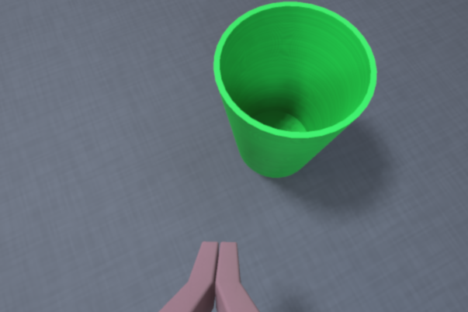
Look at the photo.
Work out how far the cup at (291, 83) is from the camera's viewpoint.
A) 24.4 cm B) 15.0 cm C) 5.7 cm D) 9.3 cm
A)

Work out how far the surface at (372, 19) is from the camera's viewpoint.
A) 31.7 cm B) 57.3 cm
A)

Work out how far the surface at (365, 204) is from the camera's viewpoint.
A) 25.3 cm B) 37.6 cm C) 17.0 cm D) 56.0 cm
A)

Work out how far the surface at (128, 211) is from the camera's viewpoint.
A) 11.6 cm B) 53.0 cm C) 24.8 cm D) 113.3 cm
C)

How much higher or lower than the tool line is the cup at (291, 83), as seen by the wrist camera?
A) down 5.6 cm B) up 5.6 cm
B)

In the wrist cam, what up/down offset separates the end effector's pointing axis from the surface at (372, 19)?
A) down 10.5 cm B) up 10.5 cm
B)

